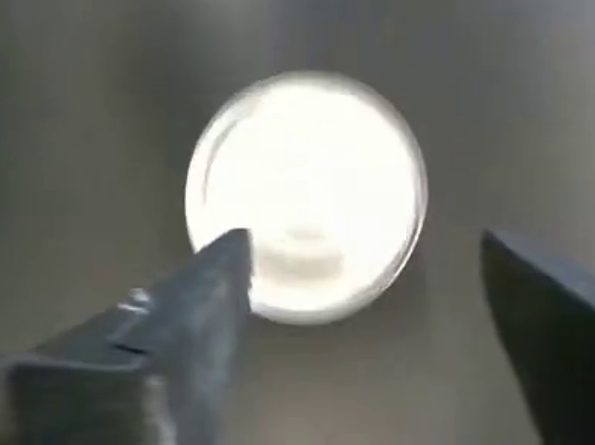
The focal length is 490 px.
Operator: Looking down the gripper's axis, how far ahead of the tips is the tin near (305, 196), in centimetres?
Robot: 9.4 centimetres
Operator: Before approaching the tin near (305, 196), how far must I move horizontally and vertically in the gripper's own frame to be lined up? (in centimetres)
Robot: 2.2 centimetres to the left / 2.6 centimetres down
